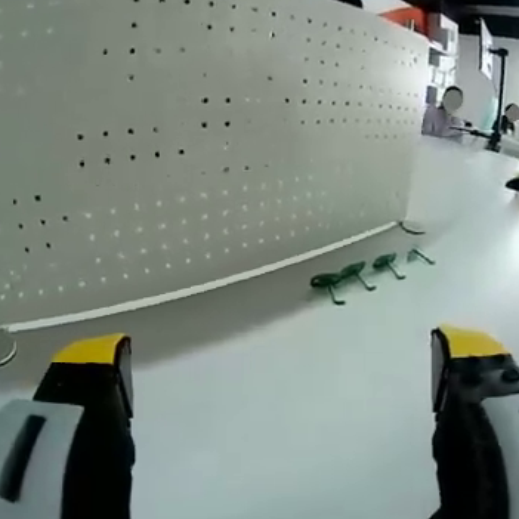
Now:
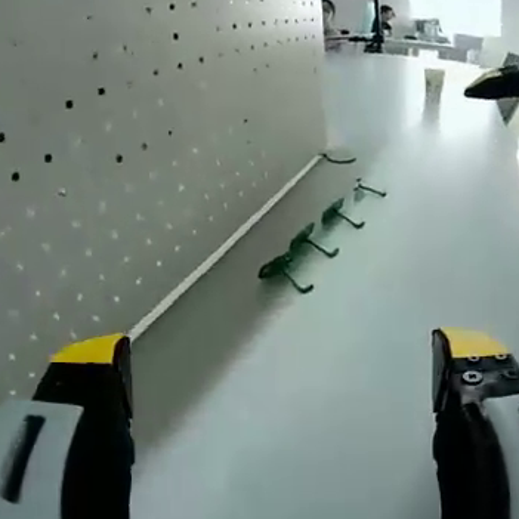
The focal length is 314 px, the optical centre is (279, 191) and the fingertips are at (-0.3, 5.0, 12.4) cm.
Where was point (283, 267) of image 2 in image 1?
[330, 284]
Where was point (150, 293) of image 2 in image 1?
[213, 268]
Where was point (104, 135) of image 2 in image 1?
[220, 150]
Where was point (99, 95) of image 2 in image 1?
[224, 125]
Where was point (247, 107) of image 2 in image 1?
[339, 164]
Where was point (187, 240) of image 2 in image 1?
[253, 243]
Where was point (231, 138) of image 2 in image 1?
[312, 183]
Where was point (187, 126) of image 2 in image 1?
[282, 163]
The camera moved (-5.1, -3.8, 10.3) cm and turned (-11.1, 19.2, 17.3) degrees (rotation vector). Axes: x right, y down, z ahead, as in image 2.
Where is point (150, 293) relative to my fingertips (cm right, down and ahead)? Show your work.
In image 1: (213, 268)
Lens distortion: too large to triangulate
Depth by eye: about 25.8 cm
Right of the camera: about -11.7 cm
Down from the camera: about 9.3 cm
Offset = (right, down, depth) - fingertips = (-11.7, 9.3, 25.8) - (-0.3, 5.0, 12.4) = (-11.4, 4.3, 13.4) cm
If I closed now, would that point be between the fingertips? no
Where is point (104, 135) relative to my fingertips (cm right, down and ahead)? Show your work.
In image 1: (220, 150)
Lens distortion: too large to triangulate
Depth by eye: about 19.2 cm
Right of the camera: about -12.2 cm
Down from the camera: about -3.9 cm
Offset = (right, down, depth) - fingertips = (-12.2, -3.9, 19.2) - (-0.3, 5.0, 12.4) = (-11.9, -8.9, 6.8) cm
If I closed now, would that point be between the fingertips? no
